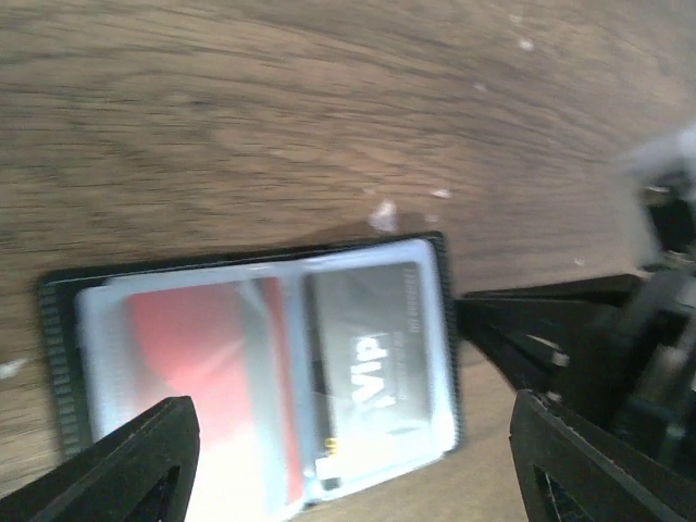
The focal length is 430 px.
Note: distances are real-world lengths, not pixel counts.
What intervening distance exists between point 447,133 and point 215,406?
0.177 meters

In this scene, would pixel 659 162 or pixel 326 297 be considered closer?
pixel 659 162

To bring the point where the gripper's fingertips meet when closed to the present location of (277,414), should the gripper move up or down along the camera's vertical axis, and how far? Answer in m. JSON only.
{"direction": "down", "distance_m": 0.019}

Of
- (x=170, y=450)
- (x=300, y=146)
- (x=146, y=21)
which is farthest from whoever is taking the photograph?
(x=300, y=146)

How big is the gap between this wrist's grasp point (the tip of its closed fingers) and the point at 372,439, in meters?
0.084

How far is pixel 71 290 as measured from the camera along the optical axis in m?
0.128

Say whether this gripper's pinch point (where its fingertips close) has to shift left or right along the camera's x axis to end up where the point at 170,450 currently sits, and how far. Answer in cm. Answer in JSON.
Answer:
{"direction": "left", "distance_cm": 3.6}

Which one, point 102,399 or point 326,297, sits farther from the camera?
point 326,297

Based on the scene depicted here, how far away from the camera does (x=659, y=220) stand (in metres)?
0.125

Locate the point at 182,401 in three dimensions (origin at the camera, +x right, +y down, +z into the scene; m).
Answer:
(-0.036, 0.029, 0.089)

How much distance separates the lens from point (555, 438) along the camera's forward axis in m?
0.076

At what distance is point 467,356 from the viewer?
230 mm

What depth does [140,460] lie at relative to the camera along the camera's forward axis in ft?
0.234

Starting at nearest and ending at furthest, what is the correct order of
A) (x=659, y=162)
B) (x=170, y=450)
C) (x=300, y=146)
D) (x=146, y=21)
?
(x=170, y=450), (x=659, y=162), (x=146, y=21), (x=300, y=146)

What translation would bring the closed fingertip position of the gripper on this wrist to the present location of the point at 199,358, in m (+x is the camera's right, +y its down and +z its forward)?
(-0.051, -0.004, 0.044)

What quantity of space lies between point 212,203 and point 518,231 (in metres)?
0.186

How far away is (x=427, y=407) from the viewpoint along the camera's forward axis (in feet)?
0.602

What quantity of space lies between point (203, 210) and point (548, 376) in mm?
159

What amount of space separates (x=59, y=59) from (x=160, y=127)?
3.4 centimetres

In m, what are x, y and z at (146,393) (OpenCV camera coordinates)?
(-0.064, 0.040, 0.132)

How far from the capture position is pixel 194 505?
136 mm

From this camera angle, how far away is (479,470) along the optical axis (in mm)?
232

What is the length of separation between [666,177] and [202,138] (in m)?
0.150

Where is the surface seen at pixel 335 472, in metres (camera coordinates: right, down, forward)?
(-0.007, 0.080, 0.164)

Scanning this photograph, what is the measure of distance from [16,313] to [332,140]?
130 millimetres

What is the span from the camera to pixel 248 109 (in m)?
0.166

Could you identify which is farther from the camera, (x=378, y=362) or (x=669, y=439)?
(x=378, y=362)
